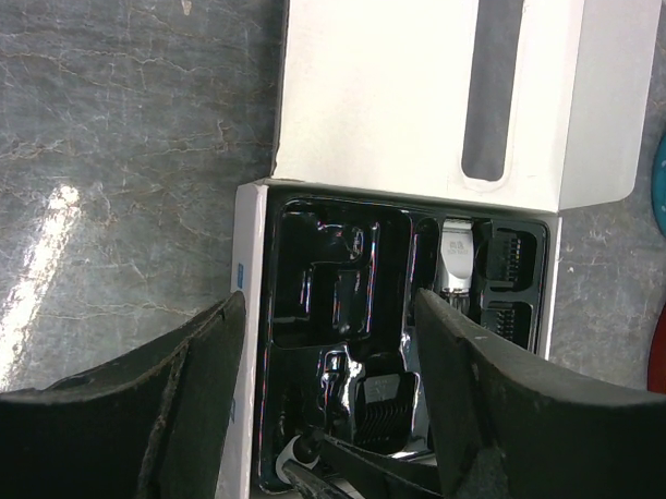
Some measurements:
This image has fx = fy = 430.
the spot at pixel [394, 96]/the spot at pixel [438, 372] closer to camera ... The spot at pixel [438, 372]
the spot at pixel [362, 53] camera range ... 0.263 m
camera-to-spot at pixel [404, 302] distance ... 0.316 m
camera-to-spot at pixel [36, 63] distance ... 0.243 m
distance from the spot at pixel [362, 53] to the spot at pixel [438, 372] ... 0.214 m
